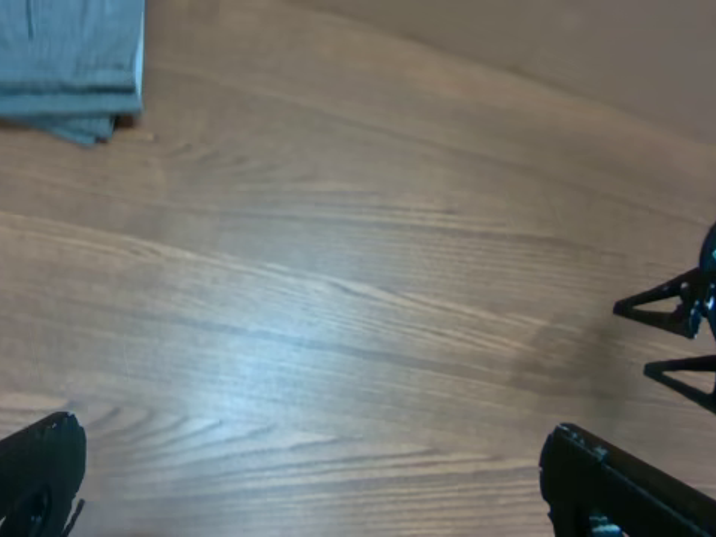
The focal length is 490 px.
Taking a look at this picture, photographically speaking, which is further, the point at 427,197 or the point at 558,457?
the point at 427,197

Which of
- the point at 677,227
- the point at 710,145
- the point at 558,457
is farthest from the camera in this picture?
the point at 710,145

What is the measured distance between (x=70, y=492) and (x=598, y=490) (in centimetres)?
9.4

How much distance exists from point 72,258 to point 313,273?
241 millimetres

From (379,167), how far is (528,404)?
330mm

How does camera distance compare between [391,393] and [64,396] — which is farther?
[391,393]

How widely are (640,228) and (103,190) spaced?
71.5 centimetres

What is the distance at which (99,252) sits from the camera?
0.45m

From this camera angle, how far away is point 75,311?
0.43 m

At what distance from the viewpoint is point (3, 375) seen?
0.39 meters

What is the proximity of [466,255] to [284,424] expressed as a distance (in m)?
0.30

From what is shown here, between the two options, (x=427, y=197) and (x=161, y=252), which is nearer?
(x=161, y=252)

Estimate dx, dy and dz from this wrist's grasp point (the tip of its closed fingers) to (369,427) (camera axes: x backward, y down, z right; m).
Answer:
(-0.403, 0.129, 0.020)

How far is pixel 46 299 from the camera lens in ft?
1.39

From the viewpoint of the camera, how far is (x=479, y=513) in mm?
513

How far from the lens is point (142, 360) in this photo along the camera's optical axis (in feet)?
1.43

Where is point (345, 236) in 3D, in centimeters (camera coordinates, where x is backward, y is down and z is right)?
(-55.4, -3.6, -1.5)

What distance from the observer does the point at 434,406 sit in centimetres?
53.1

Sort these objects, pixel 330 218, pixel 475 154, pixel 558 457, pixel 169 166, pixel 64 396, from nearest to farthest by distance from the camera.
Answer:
pixel 558 457 → pixel 64 396 → pixel 169 166 → pixel 330 218 → pixel 475 154

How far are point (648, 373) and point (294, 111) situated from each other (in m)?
0.49

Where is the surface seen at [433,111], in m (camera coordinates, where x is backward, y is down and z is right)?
(-0.660, -0.211, 0.100)

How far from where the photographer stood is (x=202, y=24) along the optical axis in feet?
1.87

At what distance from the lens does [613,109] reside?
793 mm

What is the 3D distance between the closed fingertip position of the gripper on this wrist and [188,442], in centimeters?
38.7

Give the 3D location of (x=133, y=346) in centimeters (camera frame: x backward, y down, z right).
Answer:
(-43.7, 7.4, -21.1)

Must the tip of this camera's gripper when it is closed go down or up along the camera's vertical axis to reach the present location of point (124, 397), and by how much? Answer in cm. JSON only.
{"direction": "down", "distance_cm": 8.3}

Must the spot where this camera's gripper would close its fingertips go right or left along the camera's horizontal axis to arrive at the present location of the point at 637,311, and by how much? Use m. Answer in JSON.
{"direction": "right", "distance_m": 0.268}
